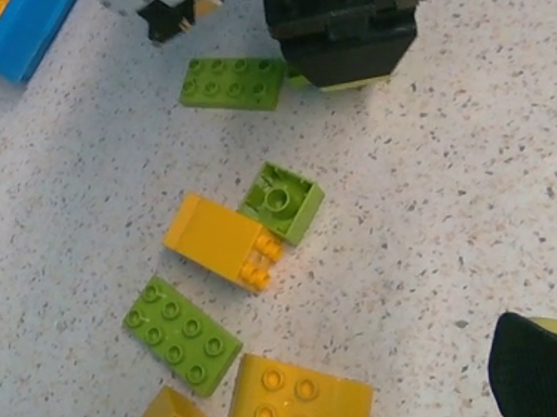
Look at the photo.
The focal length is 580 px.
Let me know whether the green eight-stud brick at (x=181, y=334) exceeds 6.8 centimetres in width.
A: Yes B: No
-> B
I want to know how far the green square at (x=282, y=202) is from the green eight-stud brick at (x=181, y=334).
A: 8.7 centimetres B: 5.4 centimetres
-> A
